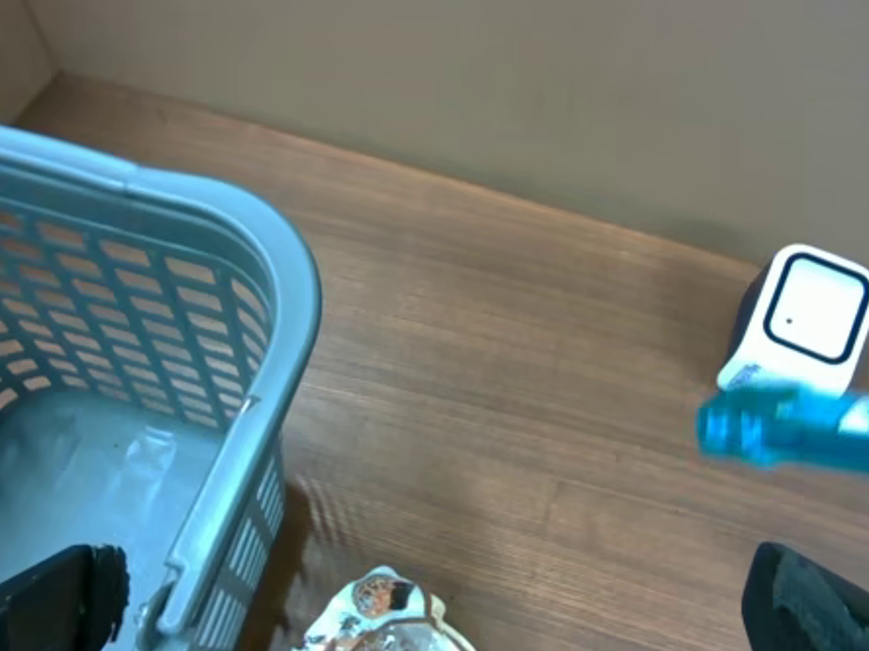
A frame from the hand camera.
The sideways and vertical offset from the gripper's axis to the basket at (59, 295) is 8.6 in to the left and 2.4 in down.
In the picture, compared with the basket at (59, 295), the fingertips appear lower.
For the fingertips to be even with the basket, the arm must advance 11.1 in.
